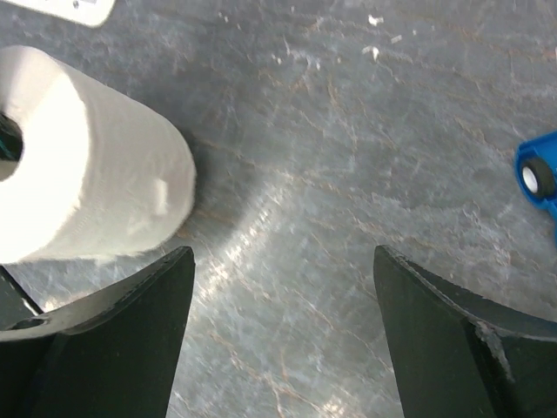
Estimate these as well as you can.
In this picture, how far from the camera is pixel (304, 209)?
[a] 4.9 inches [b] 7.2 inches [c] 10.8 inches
c
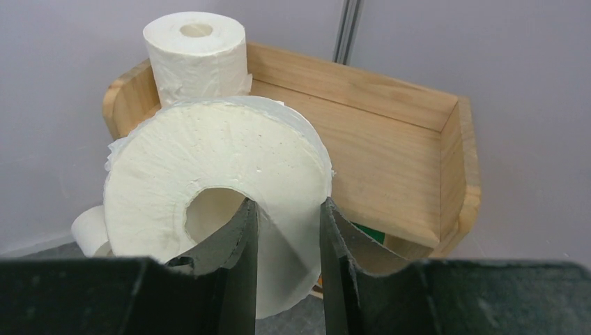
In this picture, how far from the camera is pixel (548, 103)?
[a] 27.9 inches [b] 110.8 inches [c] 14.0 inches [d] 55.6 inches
c
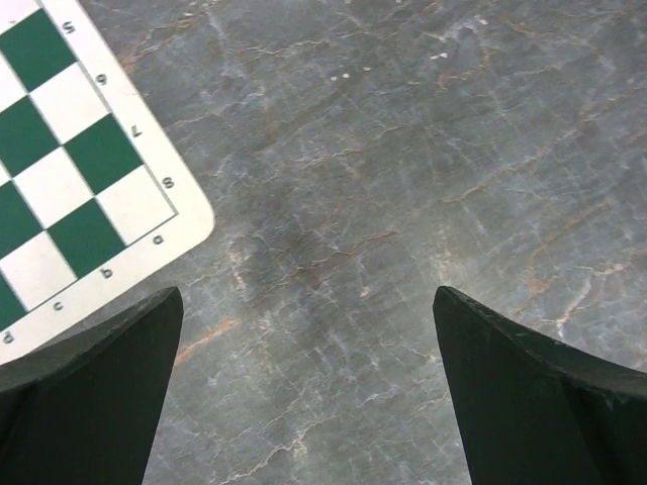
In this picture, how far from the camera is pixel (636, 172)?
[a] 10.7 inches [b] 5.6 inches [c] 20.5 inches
a
